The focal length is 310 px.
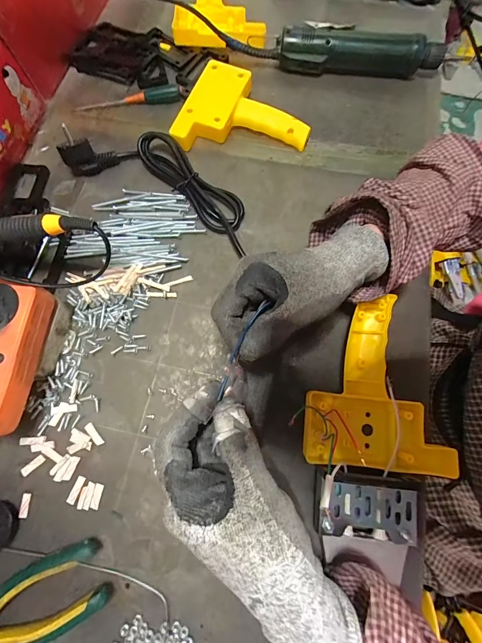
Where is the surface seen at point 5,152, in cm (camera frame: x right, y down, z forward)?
(-27.0, -19.5, 35.2)

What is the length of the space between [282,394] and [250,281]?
0.133 m

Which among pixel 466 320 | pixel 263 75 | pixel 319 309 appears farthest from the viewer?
pixel 466 320

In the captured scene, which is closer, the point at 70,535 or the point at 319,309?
the point at 319,309

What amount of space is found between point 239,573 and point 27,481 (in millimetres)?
223

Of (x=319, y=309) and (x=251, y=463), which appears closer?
(x=251, y=463)

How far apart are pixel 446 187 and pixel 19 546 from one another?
48.5 cm

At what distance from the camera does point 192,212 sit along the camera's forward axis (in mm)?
354

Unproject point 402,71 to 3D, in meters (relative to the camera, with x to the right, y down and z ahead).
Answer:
(0.215, -0.332, 0.396)

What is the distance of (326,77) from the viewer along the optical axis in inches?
16.00

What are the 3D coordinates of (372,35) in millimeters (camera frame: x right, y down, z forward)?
(167, -363, 378)

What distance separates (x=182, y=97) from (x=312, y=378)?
0.389 m

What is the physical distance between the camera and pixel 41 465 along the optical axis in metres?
0.286

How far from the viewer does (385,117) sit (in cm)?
38.9

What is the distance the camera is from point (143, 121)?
39.8 centimetres

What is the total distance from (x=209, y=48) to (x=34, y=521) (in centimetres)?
58.7

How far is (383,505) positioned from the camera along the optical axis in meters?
0.254

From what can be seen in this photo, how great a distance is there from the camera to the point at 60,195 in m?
0.366

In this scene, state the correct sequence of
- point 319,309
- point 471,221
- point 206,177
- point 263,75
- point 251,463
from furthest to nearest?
point 263,75
point 206,177
point 471,221
point 319,309
point 251,463

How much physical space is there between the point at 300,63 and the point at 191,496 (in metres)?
0.505

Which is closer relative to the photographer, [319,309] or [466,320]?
[319,309]

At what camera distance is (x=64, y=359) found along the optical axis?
1.014 ft

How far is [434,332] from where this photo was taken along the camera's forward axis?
461 mm
